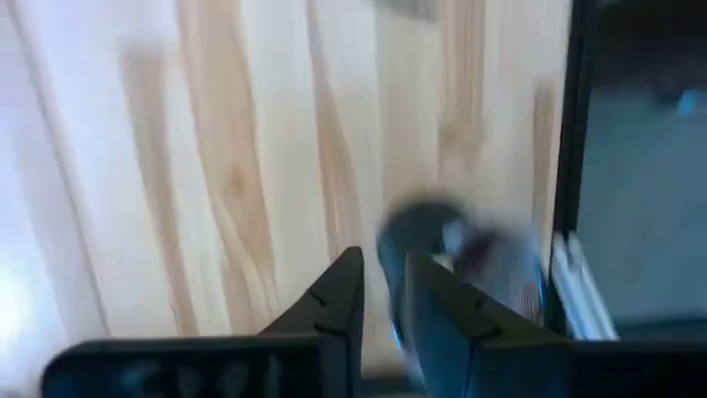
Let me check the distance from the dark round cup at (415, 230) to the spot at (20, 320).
31.9 centimetres
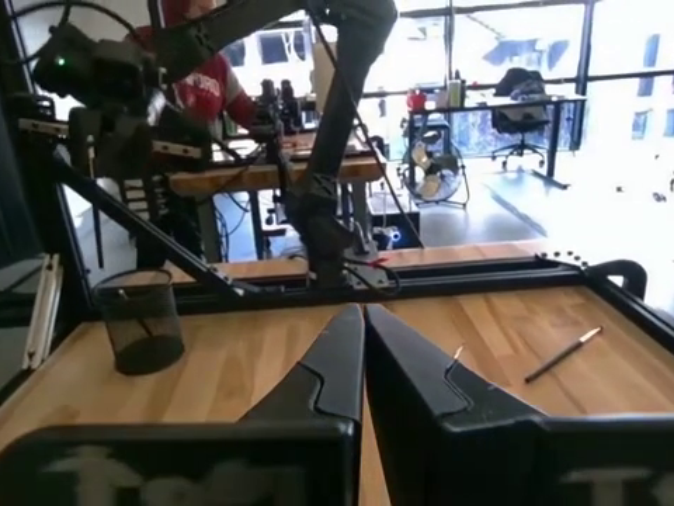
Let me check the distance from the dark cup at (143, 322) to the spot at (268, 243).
201.0 centimetres
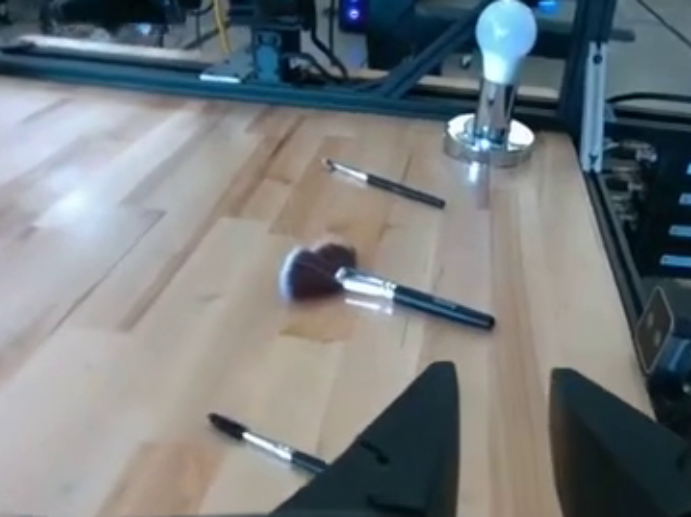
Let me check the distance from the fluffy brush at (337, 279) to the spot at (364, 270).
3.2 centimetres
